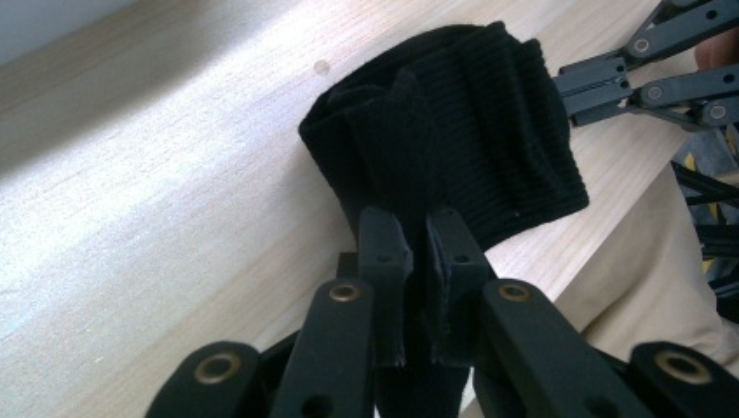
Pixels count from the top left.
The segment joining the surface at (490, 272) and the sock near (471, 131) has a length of three inches.
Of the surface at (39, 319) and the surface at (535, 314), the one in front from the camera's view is the surface at (535, 314).
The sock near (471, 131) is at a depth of five inches.
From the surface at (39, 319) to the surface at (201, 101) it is three inches.
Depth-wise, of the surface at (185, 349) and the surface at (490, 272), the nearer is the surface at (490, 272).
